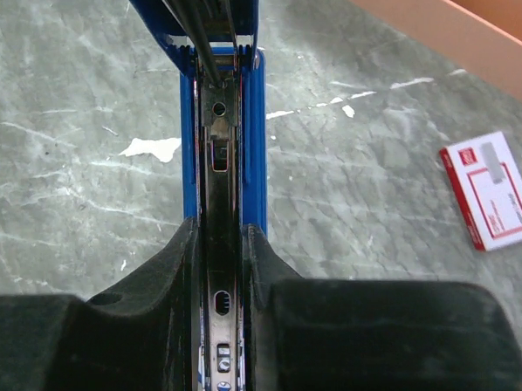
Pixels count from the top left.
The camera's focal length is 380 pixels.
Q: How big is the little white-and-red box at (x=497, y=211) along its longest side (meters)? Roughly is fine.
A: Roughly 0.07 m at its longest.
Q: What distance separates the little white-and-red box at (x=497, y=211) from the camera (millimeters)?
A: 233 mm from the camera.
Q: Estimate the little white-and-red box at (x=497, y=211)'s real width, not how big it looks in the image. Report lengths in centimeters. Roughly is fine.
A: I'd say 4 cm.
